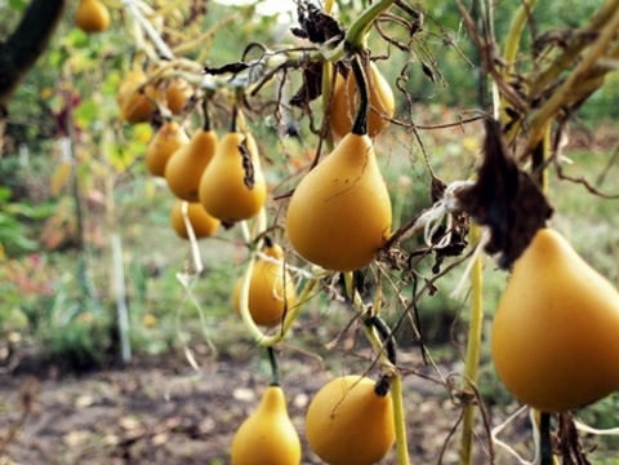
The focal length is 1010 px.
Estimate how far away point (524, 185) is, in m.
0.562
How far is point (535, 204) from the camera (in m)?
0.570
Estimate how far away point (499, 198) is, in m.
0.566
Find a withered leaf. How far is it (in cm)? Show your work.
Location: (504, 199)
Edge pixels: (488, 119), (517, 257)
Span in pixels = √((517 − 488)² + (257 − 119)²) = 141 px
Real span ≈ 7.9 cm
Depth = focal length × real span / span in pixels = 1010 × 7.9 / 141 = 56.6 cm
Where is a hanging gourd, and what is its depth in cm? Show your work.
Location: (343, 203)
Edge pixels: (328, 268), (359, 63)
Span in pixels = √((359 − 328)² + (268 − 63)²) = 207 px
Real span ≈ 14.4 cm
Depth = focal length × real span / span in pixels = 1010 × 14.4 / 207 = 70.3 cm
